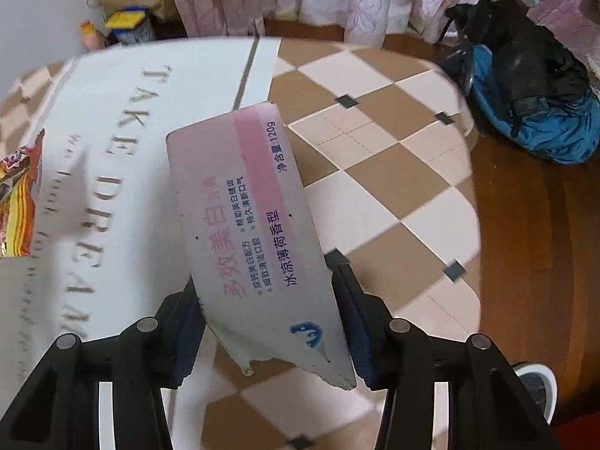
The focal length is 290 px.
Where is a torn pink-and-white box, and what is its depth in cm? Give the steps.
Location: (255, 224)
Edges: (193, 280), (319, 241)
Apparent size = sqrt((319 - 193)**2 + (280 - 241)**2) = 132 px
True size ~ 4.7 cm
Distance from the camera = focal length * true size / apparent size = 290 * 4.7 / 132 = 10.3 cm
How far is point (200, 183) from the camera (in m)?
0.104
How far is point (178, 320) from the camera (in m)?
0.078
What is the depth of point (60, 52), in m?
0.633
